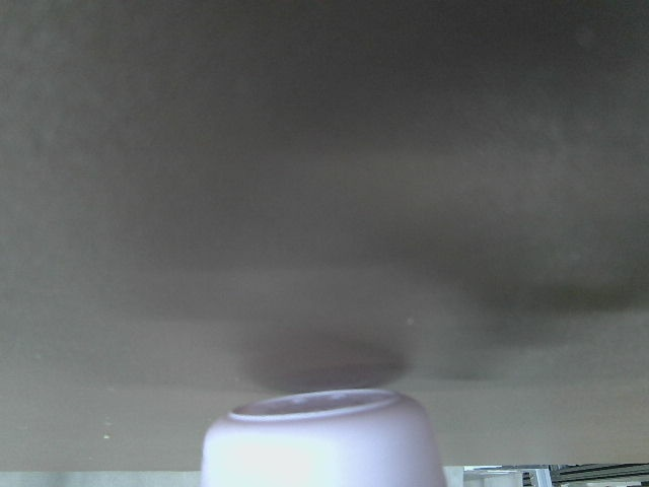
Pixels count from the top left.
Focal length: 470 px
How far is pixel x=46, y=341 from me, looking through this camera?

9.5 cm.

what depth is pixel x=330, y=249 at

6.3 cm.

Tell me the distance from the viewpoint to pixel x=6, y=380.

12.3 cm.

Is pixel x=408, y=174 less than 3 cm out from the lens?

Nope.

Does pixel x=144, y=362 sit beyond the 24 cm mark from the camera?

Nope.

